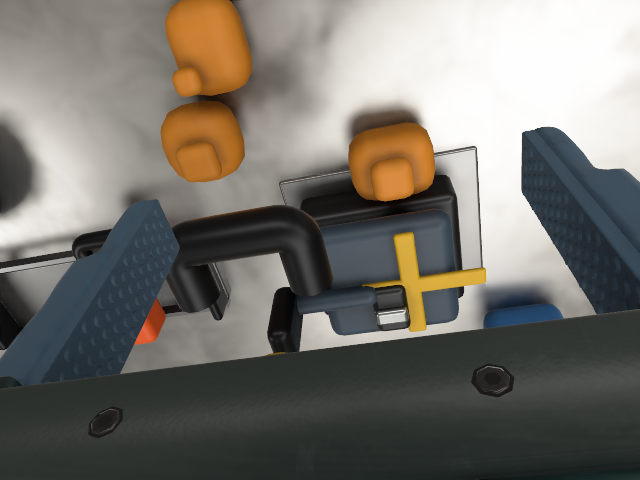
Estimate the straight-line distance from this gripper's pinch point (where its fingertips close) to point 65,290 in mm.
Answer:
79

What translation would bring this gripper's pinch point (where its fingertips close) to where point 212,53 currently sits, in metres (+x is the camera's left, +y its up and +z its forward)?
(0.082, 0.119, 0.197)

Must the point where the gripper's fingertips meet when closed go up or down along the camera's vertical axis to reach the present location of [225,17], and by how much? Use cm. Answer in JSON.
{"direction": "up", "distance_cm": 14.2}

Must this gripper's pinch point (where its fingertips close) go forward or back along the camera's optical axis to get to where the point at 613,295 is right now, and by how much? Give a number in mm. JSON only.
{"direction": "back", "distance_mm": 58}

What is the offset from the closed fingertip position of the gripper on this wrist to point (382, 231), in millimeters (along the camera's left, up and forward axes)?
(-46, -7, 240)

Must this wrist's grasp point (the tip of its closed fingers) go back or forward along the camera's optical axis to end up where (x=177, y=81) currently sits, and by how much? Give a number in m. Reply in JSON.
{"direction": "forward", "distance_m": 0.195}

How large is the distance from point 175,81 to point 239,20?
65 mm

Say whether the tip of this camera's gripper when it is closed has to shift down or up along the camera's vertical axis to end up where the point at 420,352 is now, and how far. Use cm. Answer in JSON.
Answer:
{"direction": "down", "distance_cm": 2.9}

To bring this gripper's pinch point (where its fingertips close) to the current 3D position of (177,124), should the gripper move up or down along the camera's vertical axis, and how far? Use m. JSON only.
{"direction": "up", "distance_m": 0.076}

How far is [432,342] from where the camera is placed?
6.4cm

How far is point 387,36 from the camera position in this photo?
380 mm

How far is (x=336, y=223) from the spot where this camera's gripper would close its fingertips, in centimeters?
27.4

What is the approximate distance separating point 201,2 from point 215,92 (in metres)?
0.062

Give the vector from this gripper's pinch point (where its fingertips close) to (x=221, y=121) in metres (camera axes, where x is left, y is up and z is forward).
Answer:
(0.082, 0.078, 0.228)

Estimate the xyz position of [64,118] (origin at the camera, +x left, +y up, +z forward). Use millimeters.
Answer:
(225, 107, 430)

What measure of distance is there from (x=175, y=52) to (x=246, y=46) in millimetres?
52

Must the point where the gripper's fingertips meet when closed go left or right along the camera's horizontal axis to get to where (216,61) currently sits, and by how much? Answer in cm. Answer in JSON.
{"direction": "left", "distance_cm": 8.0}

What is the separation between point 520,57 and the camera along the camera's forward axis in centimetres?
38.4

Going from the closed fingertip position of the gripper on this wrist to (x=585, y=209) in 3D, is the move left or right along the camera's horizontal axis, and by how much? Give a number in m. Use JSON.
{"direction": "right", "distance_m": 0.051}

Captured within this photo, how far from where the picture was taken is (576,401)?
0.053 meters
